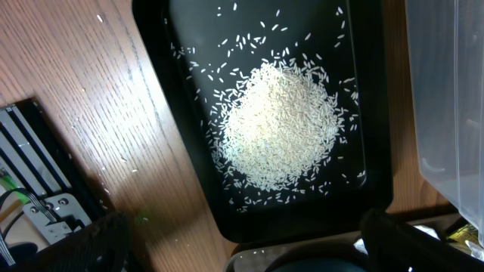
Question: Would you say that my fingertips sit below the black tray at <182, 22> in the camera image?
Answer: Yes.

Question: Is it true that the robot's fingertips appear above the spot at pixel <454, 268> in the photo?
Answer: Yes.

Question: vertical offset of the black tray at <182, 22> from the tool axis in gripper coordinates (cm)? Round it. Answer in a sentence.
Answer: The gripper's vertical error to the black tray at <182, 22>, expressed in its own frame, is 7 cm up.

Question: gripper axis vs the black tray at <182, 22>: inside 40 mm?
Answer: No

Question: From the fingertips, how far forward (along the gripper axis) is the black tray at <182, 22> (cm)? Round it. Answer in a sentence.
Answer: Moving straight along its axis, the tool tip reaches the level of the black tray at <182, 22> after 18 cm.

